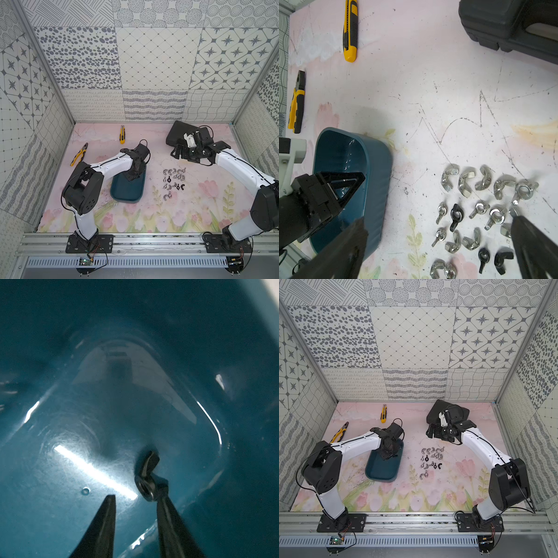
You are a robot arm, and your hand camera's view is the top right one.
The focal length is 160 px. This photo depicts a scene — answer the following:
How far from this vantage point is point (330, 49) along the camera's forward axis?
0.446 m

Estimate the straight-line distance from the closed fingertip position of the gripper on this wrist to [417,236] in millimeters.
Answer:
224

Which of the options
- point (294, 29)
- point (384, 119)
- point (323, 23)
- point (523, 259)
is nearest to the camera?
point (523, 259)

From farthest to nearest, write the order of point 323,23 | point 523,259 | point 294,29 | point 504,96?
point 294,29, point 323,23, point 504,96, point 523,259

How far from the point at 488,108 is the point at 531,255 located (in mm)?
178

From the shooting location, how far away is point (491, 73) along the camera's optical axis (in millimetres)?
212

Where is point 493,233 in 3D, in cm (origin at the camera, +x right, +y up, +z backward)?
(10.7, -12.5, -21.3)

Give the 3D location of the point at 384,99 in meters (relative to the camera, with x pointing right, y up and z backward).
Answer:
(-0.067, 0.077, -0.333)

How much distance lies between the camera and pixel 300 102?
1.701 ft

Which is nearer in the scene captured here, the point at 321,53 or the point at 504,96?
the point at 504,96

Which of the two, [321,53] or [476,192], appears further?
[321,53]

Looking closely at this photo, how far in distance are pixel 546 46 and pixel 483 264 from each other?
265mm

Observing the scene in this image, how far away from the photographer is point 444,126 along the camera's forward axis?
256 millimetres

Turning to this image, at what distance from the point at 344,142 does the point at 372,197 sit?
6.32 inches

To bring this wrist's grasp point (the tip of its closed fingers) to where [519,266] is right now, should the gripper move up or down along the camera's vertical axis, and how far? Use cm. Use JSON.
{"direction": "down", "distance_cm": 1.7}

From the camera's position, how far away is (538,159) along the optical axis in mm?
181

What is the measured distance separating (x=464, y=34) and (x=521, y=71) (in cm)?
10.4

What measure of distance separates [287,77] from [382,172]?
23.66 inches

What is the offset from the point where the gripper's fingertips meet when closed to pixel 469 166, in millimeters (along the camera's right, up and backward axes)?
(66, 11, -137)

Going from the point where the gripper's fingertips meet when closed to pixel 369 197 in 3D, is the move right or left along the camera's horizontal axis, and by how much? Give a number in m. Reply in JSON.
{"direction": "left", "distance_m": 0.091}

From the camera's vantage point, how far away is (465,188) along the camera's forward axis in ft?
0.752

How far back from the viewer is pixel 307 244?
516 mm

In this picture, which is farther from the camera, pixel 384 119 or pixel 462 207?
pixel 384 119

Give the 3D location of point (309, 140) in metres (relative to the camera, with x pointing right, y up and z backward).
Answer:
(-0.321, -0.001, -0.512)

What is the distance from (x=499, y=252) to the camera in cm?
20.5

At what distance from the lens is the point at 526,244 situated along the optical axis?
75 mm

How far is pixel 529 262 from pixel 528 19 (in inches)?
8.41
